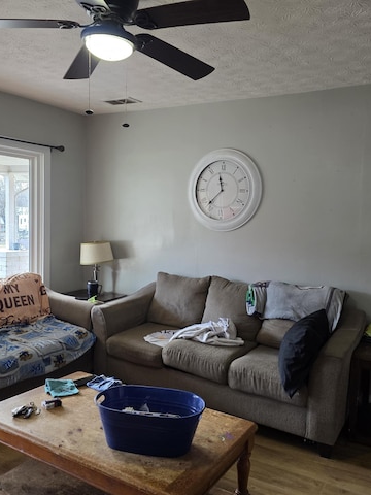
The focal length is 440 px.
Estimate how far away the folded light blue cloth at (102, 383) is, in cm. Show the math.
Endpoints: (86, 384), (122, 383)
True span ≈ 20.6 cm
Apparent span = √((122 − 86)² + (384 − 383)²) = 36 px
Distance from the camera = focal length × true span ÷ apparent span = 440 × 20.6 ÷ 36 = 251.8 cm
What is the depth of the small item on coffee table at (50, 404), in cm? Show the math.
Endpoints: (42, 406), (62, 402)
True span ≈ 9.9 cm
Apparent span = √((62 − 42)² + (406 − 402)²) = 20 px
Distance from the camera = focal length × true span ÷ apparent span = 440 × 9.9 ÷ 20 = 217.8 cm
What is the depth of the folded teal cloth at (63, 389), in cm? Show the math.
Endpoints: (44, 388), (78, 388)
True span ≈ 18.4 cm
Apparent span = 78 − 44 = 34 px
Distance from the camera = focal length × true span ÷ apparent span = 440 × 18.4 ÷ 34 = 238.1 cm
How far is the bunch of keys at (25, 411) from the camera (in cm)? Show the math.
Endpoints: (12, 416), (38, 407)
True span ≈ 13.0 cm
Apparent span = √((38 − 12)² + (416 − 407)²) = 28 px
Distance from the camera = focal length × true span ÷ apparent span = 440 × 13.0 ÷ 28 = 204.3 cm
